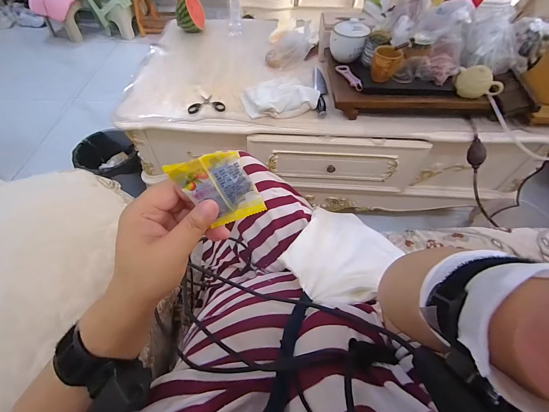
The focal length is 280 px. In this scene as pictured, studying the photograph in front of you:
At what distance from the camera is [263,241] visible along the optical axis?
51.9 centimetres

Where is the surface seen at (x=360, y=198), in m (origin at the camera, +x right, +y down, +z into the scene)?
(0.353, -0.027, 1.187)

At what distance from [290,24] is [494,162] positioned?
95.0 centimetres

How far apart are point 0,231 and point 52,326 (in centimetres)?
16.4

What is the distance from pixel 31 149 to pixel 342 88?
1.842 metres

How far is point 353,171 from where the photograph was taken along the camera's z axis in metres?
1.018

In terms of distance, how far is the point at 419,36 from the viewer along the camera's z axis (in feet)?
2.755

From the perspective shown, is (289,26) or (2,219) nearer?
(2,219)

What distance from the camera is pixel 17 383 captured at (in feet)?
0.972

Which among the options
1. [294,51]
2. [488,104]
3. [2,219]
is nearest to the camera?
[2,219]

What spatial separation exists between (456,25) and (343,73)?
1.043ft

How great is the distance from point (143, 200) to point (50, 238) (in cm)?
29.2

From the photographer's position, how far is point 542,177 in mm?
1398

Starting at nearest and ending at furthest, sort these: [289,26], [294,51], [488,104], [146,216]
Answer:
[146,216] < [488,104] < [294,51] < [289,26]

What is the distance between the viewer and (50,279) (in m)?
0.361

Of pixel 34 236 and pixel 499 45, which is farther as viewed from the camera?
pixel 499 45

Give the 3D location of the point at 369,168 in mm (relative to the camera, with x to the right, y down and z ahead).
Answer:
(325, -128, 1003)

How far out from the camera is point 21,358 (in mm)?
305

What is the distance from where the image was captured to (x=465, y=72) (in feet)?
2.827

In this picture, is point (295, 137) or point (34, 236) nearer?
point (34, 236)

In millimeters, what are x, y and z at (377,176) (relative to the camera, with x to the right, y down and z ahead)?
(363, -102, 1030)

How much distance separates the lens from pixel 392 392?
231 millimetres

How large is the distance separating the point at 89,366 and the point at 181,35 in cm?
140.5
